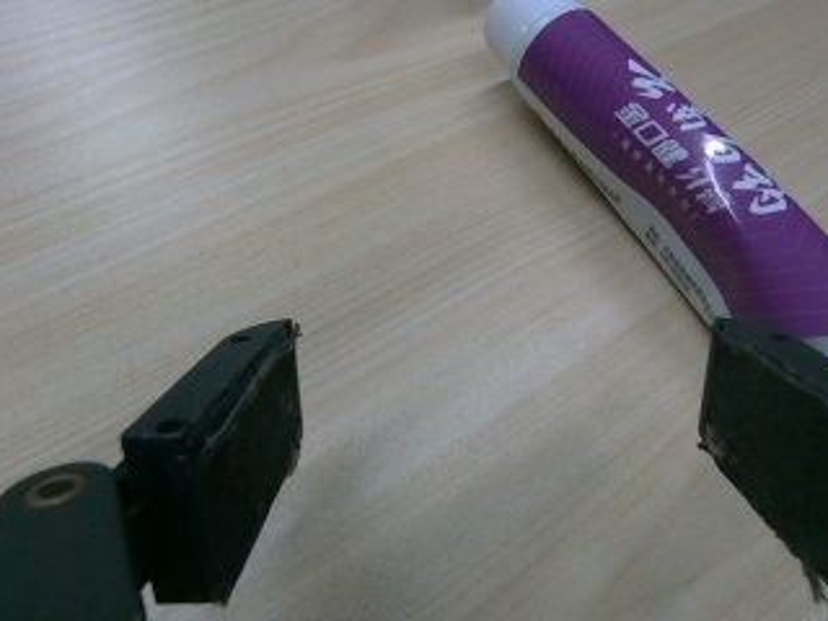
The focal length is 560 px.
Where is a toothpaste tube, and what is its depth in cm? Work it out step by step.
Location: (756, 267)
Opposite edges: (686, 295), (785, 192)
Span in the image = √((785 - 686)² + (295 - 192)²) = 143 px
Physical span ≈ 3.2 cm
Depth = focal length · physical span / span in the image = 560 · 3.2 / 143 = 12.5 cm
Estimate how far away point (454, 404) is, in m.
0.125
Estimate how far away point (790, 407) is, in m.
0.072
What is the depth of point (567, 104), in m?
0.151
